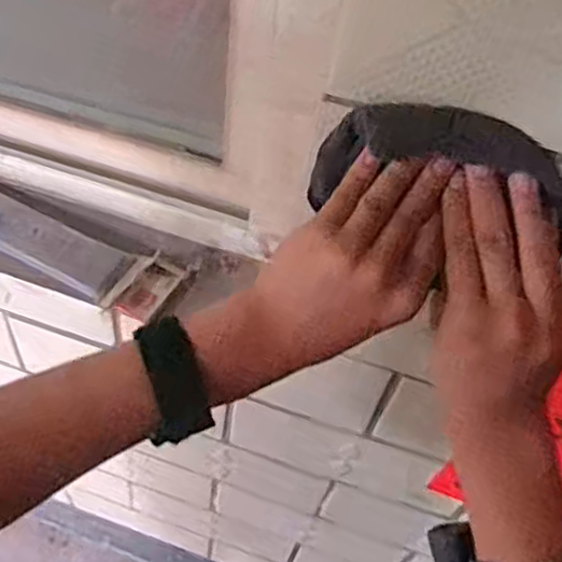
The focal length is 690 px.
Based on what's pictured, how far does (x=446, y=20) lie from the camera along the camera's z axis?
1.120ft

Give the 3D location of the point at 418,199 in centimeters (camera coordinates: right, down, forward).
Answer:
(7.7, -4.7, 39.1)

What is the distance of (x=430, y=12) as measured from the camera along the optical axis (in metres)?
0.339

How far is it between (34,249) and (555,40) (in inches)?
20.79

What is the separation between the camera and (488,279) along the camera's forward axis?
37.4 cm

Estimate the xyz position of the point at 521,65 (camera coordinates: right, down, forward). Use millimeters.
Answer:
(123, -112, 352)

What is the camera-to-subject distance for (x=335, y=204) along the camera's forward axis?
1.261 ft

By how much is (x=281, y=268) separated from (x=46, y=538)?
127.2 cm

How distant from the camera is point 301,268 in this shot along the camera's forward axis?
1.199ft

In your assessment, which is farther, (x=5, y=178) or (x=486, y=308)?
(x=5, y=178)

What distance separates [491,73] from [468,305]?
0.122 meters

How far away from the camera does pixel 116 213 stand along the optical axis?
0.738 metres

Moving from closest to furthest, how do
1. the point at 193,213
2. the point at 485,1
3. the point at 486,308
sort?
the point at 485,1, the point at 486,308, the point at 193,213

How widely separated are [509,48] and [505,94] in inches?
1.07

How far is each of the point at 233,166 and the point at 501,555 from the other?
15.78 inches

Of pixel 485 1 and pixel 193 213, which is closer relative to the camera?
pixel 485 1

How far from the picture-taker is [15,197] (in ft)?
2.402

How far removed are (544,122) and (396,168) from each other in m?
0.081

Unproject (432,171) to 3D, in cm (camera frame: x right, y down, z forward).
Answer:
(8.5, -6.4, 39.4)

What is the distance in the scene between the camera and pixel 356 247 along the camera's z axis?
36.2cm

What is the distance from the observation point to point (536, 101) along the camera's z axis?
36.5 centimetres

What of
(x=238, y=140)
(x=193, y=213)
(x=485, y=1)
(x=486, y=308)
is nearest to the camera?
(x=485, y=1)

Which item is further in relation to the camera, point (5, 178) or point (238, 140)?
point (5, 178)
